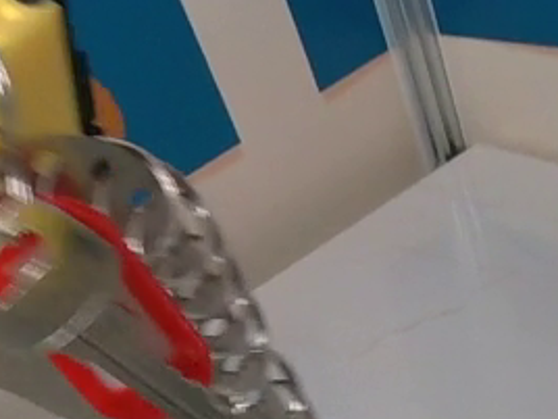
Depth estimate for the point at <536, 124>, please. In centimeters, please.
90.9 cm

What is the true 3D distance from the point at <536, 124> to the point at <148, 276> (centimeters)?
83.8 cm

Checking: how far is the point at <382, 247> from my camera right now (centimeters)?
87.9 cm

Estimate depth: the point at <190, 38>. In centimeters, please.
84.7 cm

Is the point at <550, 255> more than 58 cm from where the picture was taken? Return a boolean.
True

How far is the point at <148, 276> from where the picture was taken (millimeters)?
126 mm

